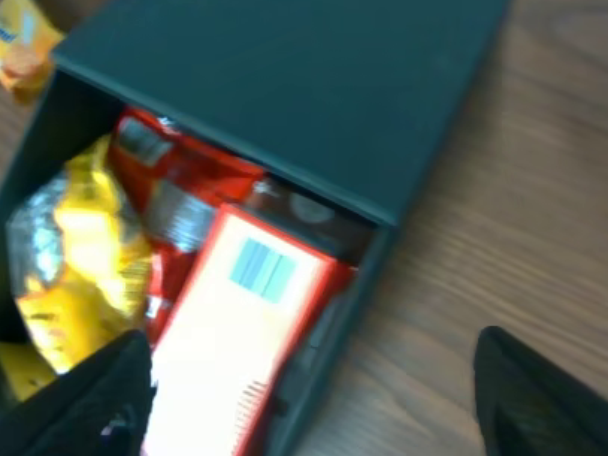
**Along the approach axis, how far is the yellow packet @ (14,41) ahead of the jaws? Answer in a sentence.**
Ignoring sideways offset, the yellow packet @ (14,41) is ahead of the fingertips along the tool axis by 10.6 inches.

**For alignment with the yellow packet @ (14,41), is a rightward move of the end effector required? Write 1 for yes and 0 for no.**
0

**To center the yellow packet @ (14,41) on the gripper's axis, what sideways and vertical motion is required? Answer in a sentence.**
The sideways and vertical offset from the gripper's axis to the yellow packet @ (14,41) is 8.0 inches to the left and 1.0 inches up.

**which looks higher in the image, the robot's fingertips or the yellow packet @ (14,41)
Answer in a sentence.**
In the image, the yellow packet @ (14,41) appears higher than the robot's fingertips.

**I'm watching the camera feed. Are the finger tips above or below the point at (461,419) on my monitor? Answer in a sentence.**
The finger tips appear above the point at (461,419) in the image.

